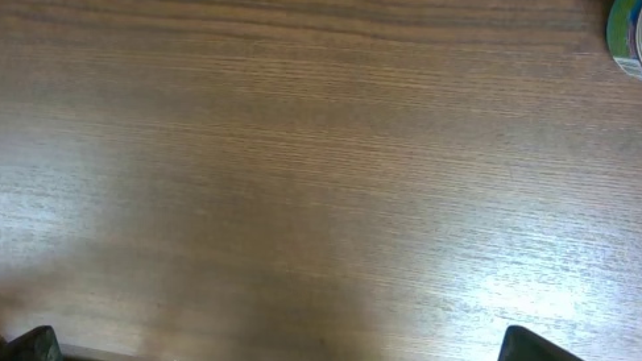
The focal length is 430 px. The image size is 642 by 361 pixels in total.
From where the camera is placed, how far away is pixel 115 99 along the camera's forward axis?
305 millimetres

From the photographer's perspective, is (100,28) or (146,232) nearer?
(100,28)

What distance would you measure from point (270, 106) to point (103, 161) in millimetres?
144

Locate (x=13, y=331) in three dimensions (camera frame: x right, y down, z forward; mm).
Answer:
(-312, 154, 402)

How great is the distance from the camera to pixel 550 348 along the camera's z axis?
83 millimetres

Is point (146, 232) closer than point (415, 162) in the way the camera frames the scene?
No

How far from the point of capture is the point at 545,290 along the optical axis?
1.063 feet

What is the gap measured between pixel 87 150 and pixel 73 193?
4.3cm

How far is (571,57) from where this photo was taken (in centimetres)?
26.8

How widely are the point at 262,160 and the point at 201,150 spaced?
1.87 inches

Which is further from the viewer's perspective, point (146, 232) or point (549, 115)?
point (146, 232)

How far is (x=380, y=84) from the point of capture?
28.4 cm

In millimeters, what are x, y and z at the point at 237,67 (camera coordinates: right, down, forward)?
(-57, -77, 289)

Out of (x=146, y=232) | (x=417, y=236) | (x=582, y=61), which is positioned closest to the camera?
(x=582, y=61)

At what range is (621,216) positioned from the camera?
11.78 inches

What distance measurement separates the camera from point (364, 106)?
290 mm

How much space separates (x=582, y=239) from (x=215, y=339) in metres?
0.299

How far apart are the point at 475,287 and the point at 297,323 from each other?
0.473ft

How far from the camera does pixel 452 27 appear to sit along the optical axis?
0.880 ft

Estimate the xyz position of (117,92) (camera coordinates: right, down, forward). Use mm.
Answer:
(-149, -65, 303)

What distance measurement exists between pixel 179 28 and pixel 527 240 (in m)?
0.281

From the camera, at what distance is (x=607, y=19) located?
260 mm

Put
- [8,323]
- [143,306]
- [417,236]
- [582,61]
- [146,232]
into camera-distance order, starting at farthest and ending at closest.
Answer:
1. [8,323]
2. [143,306]
3. [146,232]
4. [417,236]
5. [582,61]
